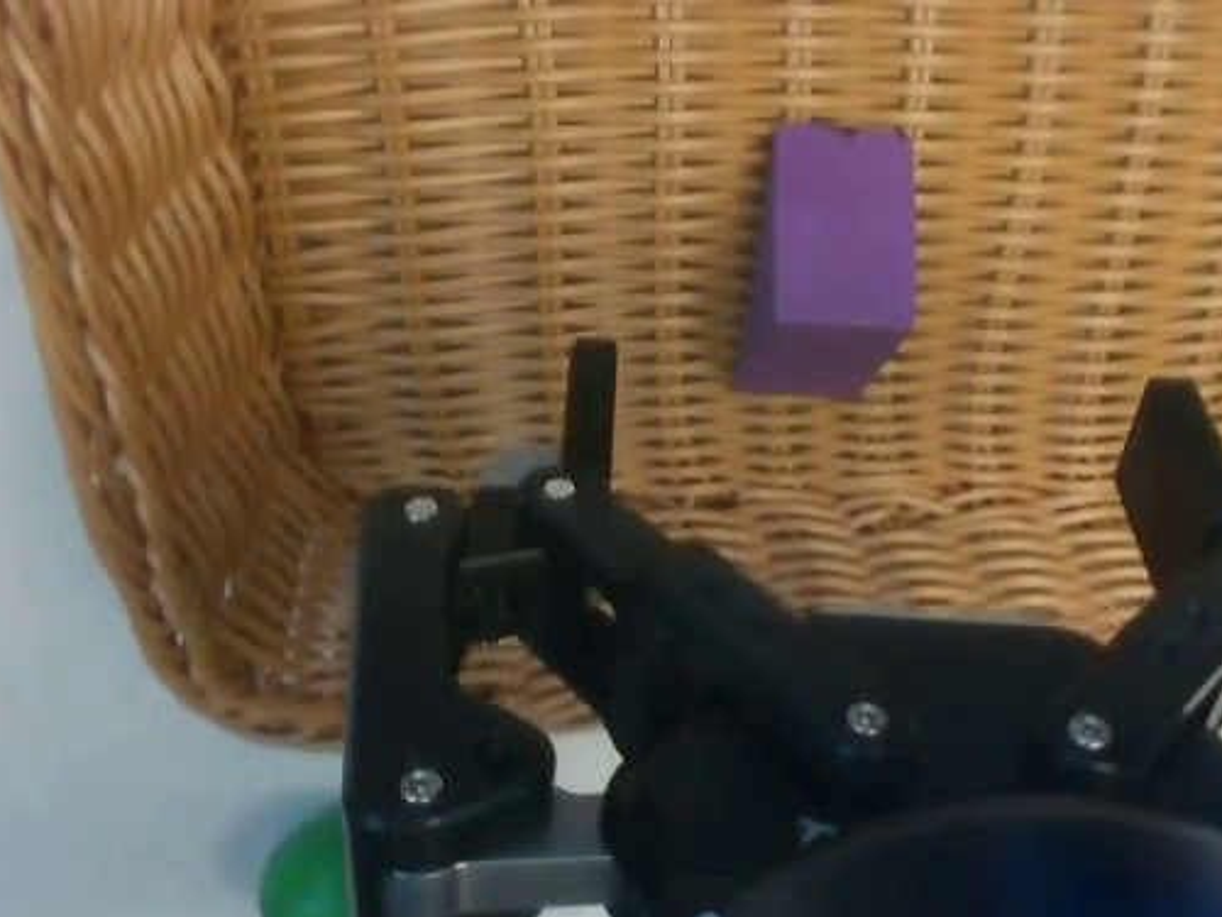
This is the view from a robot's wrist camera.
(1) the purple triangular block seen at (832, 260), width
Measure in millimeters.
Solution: 32 millimeters
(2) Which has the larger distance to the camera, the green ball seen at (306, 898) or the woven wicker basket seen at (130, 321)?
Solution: The green ball
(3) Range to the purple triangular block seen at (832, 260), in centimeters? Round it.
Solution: 30 centimeters
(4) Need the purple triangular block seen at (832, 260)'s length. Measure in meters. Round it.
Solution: 0.06 meters
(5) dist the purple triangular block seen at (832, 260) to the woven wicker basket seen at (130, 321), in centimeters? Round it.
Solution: 13 centimeters
